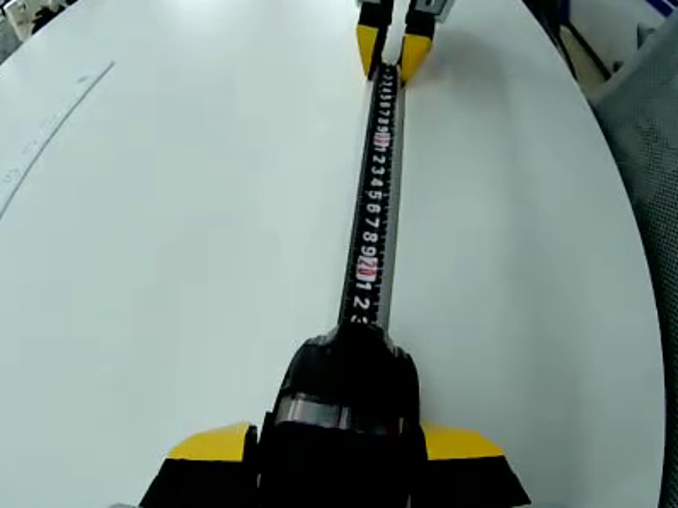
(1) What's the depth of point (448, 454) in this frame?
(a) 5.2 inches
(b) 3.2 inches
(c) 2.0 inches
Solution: b
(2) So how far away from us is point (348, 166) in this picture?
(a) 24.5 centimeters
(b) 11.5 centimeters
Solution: a
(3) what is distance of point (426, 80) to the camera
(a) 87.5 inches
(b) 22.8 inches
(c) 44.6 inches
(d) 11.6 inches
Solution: d
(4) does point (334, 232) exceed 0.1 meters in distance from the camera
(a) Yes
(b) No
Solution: a
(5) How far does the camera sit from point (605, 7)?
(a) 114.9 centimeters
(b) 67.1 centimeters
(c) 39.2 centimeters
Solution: a
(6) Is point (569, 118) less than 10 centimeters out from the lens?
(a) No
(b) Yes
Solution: a
